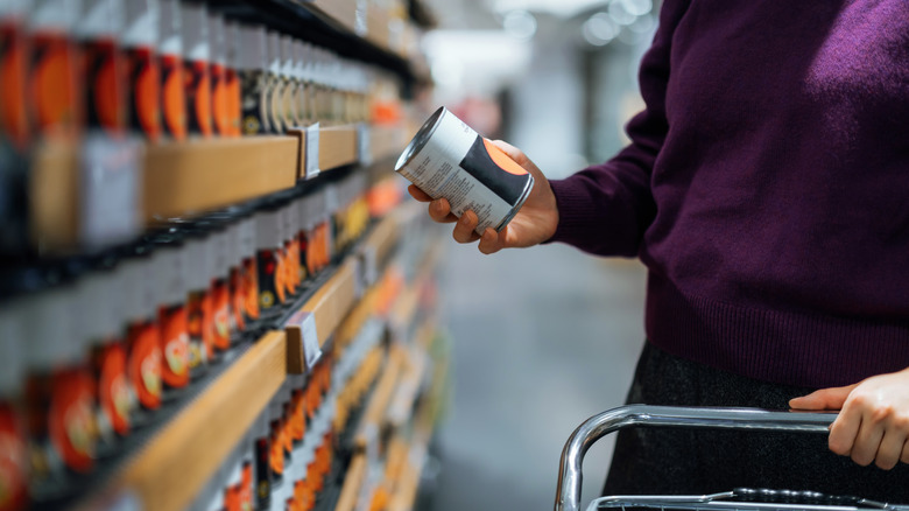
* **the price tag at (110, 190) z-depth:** 66 cm
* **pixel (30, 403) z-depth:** 69 cm
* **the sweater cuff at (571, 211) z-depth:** 118 cm
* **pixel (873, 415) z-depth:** 93 cm
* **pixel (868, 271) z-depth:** 101 cm
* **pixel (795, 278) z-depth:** 102 cm
